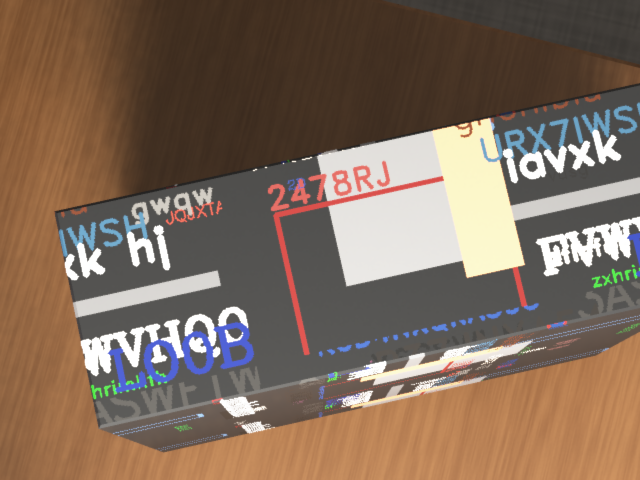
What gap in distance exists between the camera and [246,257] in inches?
19.13

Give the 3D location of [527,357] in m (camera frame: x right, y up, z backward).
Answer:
(0.068, -0.038, -0.600)

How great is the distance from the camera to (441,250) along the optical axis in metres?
0.486

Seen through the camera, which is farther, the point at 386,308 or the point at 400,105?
the point at 400,105

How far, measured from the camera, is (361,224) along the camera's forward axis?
1.599 feet

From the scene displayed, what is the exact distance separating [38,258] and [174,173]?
0.061m

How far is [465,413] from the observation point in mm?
689

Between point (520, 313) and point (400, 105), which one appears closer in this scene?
point (520, 313)

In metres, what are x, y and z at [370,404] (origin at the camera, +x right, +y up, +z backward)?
(0.019, -0.061, -0.676)

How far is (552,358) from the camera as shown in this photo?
0.641 m

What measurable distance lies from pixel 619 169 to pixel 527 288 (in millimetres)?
41

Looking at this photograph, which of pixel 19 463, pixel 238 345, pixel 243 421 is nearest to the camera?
pixel 238 345

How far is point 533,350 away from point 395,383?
45mm

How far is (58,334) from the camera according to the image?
693 millimetres

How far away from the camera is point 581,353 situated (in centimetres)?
65.2

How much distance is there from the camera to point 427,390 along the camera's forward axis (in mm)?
668

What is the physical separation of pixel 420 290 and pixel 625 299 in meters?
0.054

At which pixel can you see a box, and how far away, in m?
(360, 273), 0.485 m
